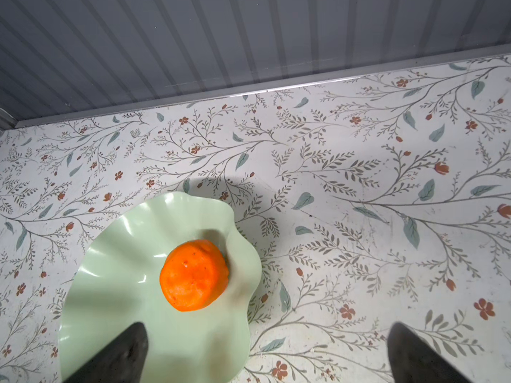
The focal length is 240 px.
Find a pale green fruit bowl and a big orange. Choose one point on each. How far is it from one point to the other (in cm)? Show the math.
Pale green fruit bowl: at (198, 354), depth ≈ 26.9 cm
Big orange: at (193, 279), depth ≈ 24.4 cm
Difference in the image plane ≈ 8.6 cm
Depth difference = 26.9 - 24.4 = 2.5 cm
Distance = √(difference in the image plane² + depth difference²) = √(8.6² + 2.5²) = 9.0 cm
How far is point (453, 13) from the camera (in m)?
0.346
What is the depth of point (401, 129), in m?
0.334
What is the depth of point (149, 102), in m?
0.506
